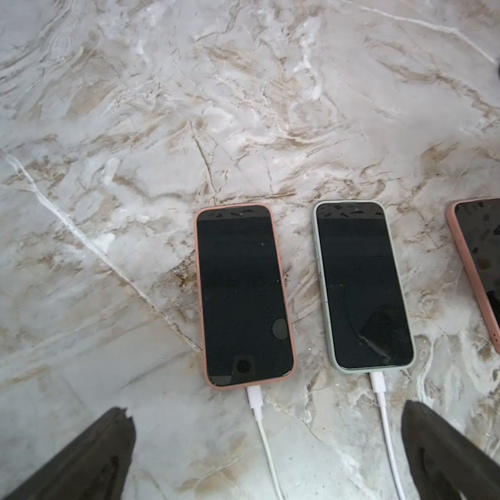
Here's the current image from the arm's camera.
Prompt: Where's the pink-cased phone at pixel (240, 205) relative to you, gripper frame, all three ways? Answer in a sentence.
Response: Move the gripper 2.5 cm to the left, 1.1 cm up and 19.5 cm forward.

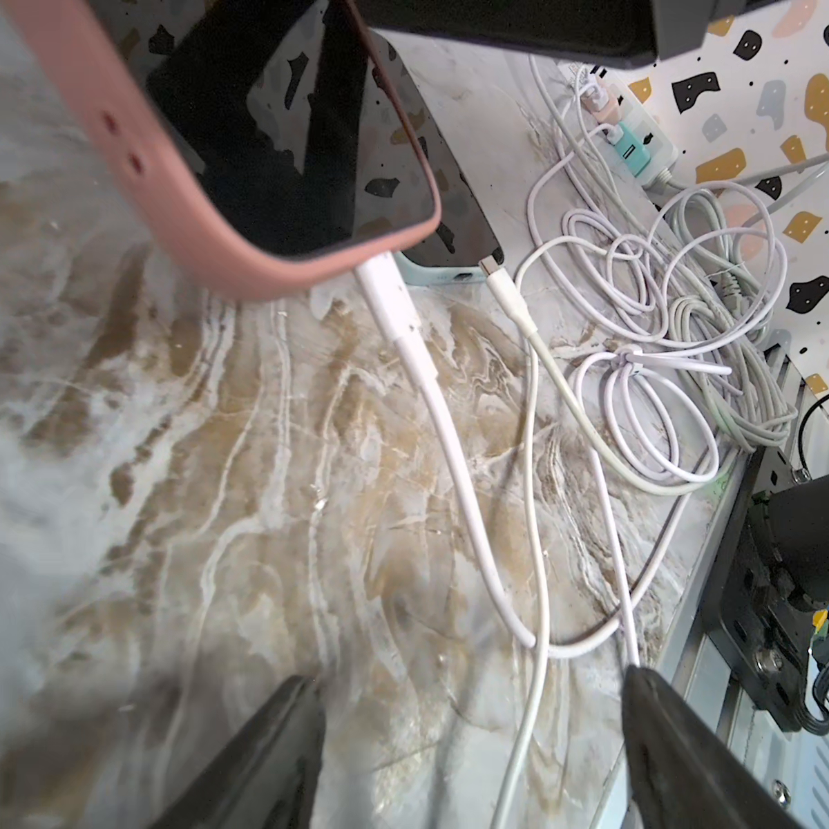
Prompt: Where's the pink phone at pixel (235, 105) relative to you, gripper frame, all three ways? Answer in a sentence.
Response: Move the gripper 3.4 cm to the left, 9.7 cm up and 1.7 cm forward.

